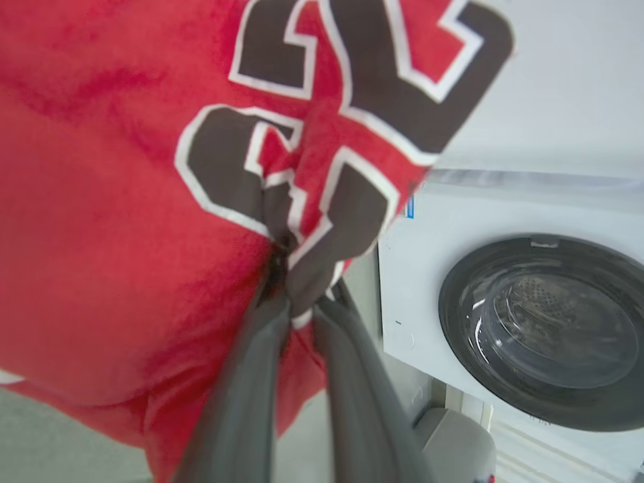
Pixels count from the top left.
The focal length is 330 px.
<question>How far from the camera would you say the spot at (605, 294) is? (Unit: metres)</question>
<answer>~0.630 metres</answer>
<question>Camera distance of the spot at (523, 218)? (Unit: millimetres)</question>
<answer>~682 millimetres</answer>
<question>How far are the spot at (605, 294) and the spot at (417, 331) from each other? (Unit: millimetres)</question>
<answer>~420 millimetres</answer>
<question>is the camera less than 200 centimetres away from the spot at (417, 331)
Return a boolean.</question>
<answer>True</answer>
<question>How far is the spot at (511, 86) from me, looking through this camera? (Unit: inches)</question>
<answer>~25.3 inches</answer>
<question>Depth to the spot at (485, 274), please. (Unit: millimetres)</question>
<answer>~740 millimetres</answer>
